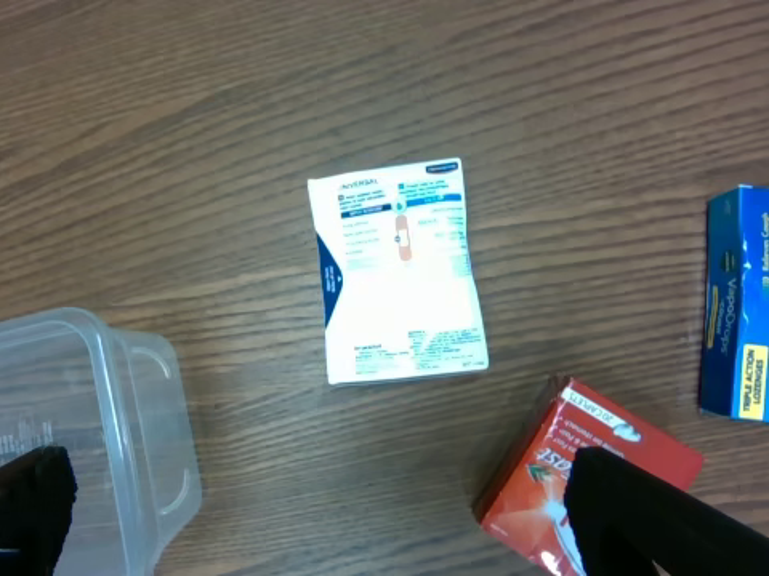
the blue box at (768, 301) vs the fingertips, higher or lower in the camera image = higher
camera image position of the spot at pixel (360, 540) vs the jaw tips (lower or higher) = lower
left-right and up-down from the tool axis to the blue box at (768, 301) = 21.5 cm right and 3.7 cm down
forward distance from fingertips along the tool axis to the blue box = 14.8 cm
